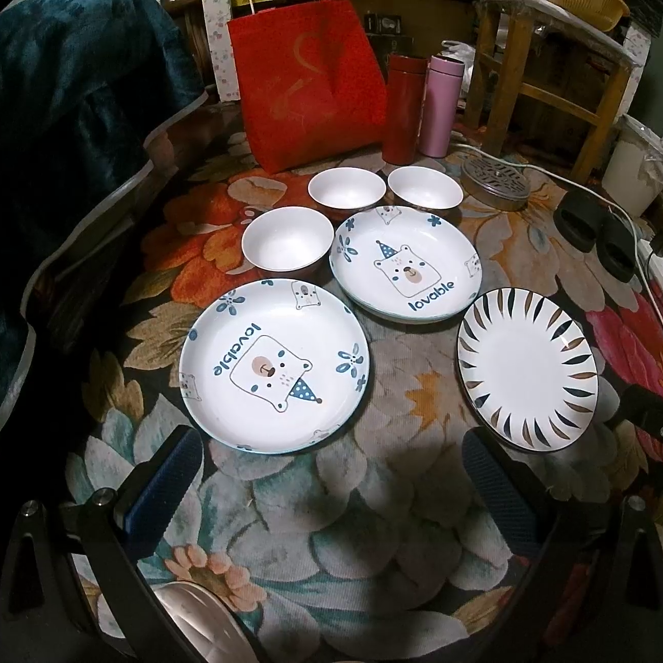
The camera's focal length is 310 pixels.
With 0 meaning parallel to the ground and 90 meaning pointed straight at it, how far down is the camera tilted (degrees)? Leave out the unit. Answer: 60
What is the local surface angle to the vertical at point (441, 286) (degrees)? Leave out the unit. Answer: 89
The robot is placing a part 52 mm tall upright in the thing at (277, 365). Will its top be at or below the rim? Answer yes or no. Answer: No.
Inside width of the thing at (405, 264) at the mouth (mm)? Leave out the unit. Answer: 177
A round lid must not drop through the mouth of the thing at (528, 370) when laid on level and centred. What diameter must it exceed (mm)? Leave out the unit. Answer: 183
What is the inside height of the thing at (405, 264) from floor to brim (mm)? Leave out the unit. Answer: 29
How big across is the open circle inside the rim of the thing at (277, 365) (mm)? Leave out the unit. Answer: 176
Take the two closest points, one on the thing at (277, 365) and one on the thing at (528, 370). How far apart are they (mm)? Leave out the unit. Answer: 99
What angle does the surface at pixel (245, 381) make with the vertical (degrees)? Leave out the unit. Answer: 90
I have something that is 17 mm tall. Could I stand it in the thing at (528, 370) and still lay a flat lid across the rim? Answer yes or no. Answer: Yes.
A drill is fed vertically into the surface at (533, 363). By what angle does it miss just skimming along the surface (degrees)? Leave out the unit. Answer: 89
